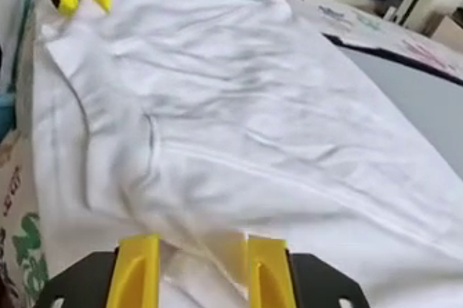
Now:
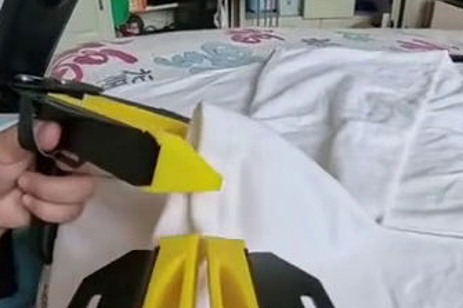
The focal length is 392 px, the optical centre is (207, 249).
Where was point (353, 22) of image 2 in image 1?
[358, 3]
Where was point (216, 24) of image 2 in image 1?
out of view
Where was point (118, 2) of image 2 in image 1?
out of view
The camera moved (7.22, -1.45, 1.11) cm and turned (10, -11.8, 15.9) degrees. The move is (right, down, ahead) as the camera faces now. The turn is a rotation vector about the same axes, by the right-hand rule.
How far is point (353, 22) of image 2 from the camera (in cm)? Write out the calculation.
Match in image 1: (358, 3)
Lens distortion: too large to triangulate
Depth by eye: about 325.4 cm
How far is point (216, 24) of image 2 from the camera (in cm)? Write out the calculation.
Match in image 1: out of view, so can't triangulate
Depth by eye: about 277.3 cm
